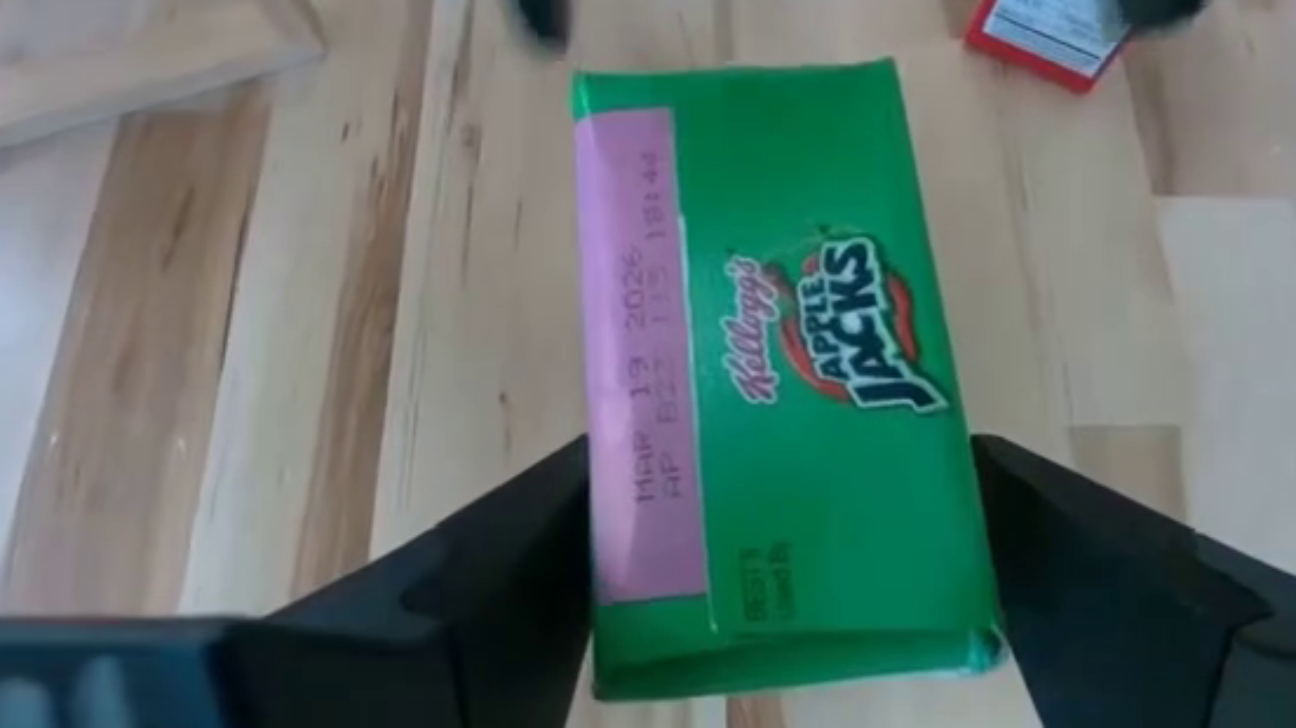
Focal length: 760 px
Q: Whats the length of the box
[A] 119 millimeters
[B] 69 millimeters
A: B
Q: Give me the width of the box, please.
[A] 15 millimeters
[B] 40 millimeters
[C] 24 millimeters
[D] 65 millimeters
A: B
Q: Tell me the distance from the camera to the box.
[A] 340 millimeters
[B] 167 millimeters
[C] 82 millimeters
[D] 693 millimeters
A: C
